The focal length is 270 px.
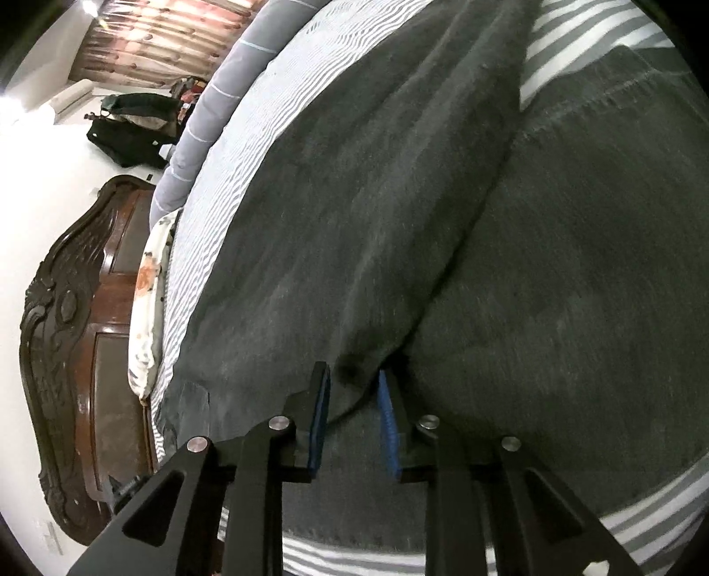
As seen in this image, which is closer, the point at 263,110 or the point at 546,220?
the point at 546,220

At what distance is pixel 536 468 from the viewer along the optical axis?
0.173 feet

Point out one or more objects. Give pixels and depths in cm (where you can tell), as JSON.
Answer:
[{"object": "pants", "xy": [553, 265], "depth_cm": 8.0}, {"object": "carved dark wooden headboard", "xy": [75, 332]}, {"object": "striped cover", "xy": [231, 177]}]

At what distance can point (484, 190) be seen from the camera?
10.0cm

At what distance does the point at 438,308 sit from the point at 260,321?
12.5 cm

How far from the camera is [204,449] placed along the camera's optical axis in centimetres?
6.4

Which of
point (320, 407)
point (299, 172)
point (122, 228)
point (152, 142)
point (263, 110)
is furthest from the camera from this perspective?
point (152, 142)

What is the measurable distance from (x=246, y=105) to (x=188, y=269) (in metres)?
0.388

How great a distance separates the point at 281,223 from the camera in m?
0.191

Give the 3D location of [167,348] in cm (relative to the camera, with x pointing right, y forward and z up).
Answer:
(-41.8, 51.3, -11.0)

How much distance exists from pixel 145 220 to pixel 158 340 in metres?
1.056

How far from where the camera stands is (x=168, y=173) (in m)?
0.813

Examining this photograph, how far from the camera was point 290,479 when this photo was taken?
6.5cm

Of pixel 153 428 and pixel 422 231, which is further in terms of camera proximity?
pixel 153 428

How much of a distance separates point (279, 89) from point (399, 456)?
420 millimetres

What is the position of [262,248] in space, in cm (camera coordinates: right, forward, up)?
(-6.8, 19.9, 4.0)

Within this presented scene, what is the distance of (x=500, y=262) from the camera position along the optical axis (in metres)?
0.096

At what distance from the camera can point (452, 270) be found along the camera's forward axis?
0.110 metres
